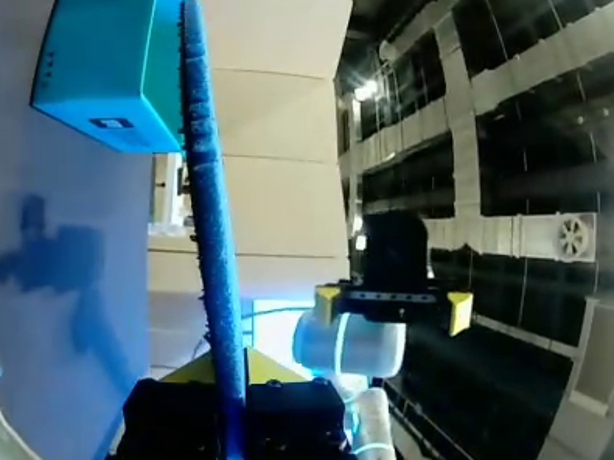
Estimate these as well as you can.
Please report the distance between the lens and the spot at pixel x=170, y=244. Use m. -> Approx. 2.13 meters.
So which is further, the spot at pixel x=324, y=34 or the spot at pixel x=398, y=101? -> The spot at pixel x=398, y=101.
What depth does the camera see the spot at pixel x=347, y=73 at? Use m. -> Approx. 6.52 meters.
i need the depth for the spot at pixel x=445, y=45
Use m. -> Approx. 4.33 meters.
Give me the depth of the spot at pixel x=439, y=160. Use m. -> Approx. 4.92 meters.
